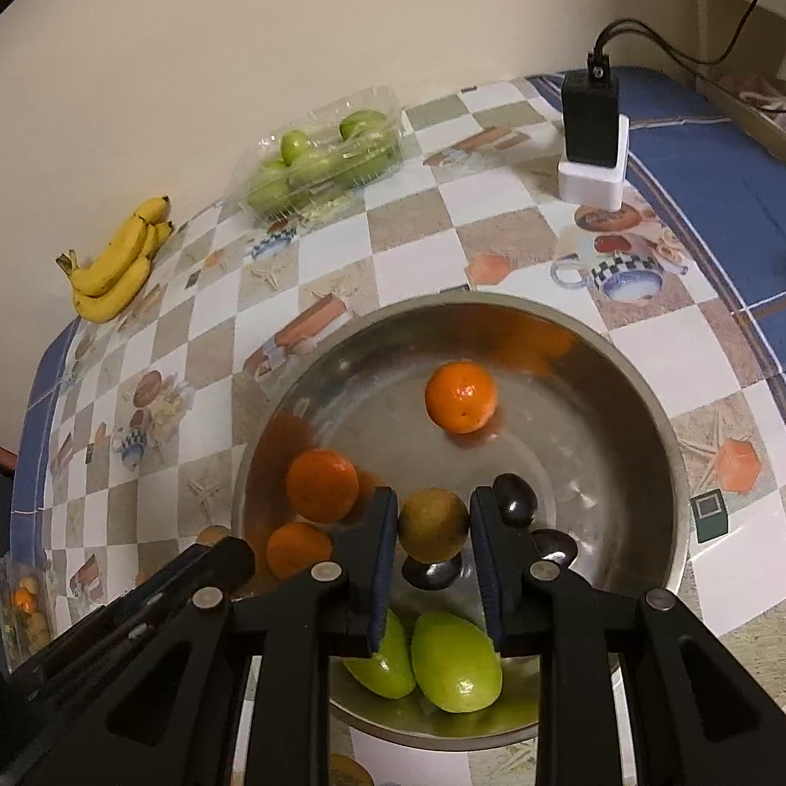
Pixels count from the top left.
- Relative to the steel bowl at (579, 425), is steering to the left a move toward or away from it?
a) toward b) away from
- b
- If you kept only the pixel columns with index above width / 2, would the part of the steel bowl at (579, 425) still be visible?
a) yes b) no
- a
